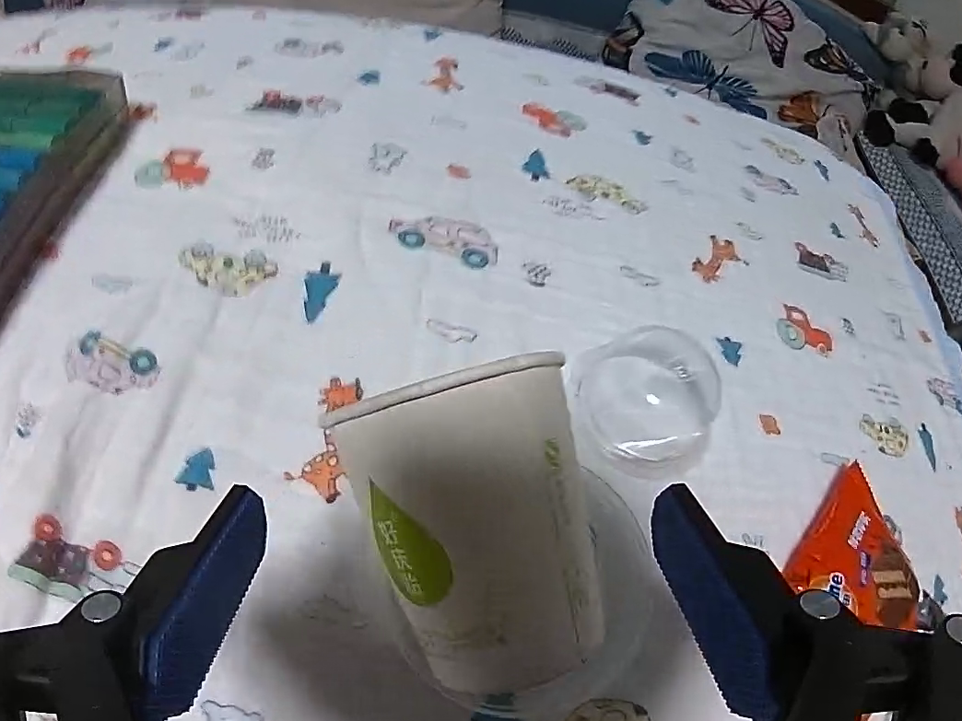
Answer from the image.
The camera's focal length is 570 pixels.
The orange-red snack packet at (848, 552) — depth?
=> The orange-red snack packet at (848, 552) sits about 19.2 centimetres away.
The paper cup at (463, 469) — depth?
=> The paper cup at (463, 469) sits about 13.0 centimetres away.
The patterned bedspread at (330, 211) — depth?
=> The patterned bedspread at (330, 211) sits about 27.6 centimetres away.
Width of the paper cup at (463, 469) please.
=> About 5.4 centimetres across.
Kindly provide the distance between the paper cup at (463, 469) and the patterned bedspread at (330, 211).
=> About 18.6 centimetres.
